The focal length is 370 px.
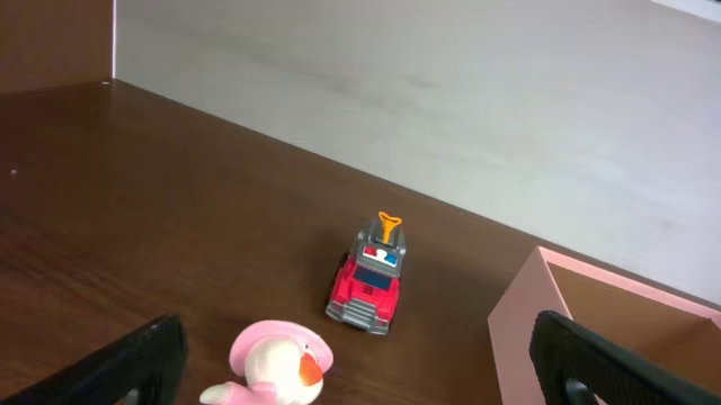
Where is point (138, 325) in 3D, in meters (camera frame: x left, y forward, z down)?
(0.164, 0.266, 0.090)

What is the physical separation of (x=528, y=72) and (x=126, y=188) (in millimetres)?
544

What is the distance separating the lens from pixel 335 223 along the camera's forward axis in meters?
0.468

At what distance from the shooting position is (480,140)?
1.900 feet

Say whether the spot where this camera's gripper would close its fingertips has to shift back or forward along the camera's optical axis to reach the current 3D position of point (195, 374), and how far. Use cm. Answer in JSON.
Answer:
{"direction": "forward", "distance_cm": 15.3}

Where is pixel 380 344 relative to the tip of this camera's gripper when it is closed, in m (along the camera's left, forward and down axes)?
(-0.017, 0.227, 0.091)

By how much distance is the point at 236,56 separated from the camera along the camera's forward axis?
60.1 centimetres

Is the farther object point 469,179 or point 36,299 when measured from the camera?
point 469,179

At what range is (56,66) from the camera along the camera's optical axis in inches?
21.78

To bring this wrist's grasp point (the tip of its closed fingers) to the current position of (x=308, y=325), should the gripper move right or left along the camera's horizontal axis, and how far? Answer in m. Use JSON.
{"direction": "left", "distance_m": 0.045}

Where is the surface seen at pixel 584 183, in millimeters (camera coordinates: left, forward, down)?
(-354, 578, -31)

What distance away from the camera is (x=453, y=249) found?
0.504 meters

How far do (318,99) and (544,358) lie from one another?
0.567 meters

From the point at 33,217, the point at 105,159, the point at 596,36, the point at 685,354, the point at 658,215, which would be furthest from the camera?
the point at 658,215

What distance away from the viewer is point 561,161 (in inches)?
22.40

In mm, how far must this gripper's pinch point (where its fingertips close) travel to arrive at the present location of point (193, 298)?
253

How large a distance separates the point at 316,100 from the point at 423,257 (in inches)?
12.44

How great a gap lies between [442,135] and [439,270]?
0.239m

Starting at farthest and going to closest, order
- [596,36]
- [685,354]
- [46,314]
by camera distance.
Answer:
[596,36] > [685,354] > [46,314]

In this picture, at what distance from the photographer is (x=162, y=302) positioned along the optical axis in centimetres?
29.0

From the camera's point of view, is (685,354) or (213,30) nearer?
(685,354)

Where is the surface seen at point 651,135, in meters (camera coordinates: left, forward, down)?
(-0.425, 0.529, -0.099)

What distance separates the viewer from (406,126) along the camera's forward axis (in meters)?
0.593

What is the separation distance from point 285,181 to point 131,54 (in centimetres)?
39.1

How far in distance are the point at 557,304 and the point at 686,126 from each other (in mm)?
430

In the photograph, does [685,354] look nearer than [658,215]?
Yes

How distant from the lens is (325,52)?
1.869 feet
